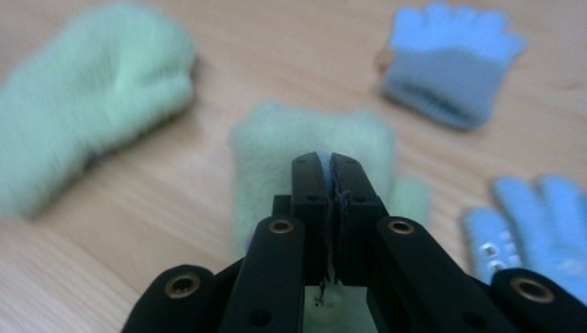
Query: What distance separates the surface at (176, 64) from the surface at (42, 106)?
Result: About 2.3 inches
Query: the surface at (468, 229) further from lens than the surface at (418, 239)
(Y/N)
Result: Y
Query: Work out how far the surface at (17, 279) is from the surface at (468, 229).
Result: About 7.0 inches
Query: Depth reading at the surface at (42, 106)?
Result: About 5.0 inches
